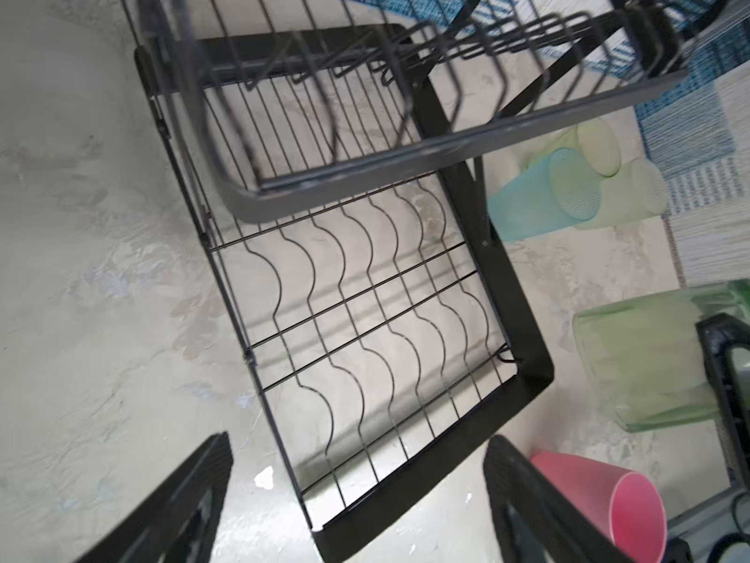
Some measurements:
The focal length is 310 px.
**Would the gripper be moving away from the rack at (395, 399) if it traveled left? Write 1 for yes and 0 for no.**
1

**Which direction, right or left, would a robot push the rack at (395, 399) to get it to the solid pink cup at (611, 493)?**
right

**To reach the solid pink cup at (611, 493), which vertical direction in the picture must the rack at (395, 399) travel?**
down

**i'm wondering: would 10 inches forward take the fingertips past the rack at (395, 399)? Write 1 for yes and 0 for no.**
1

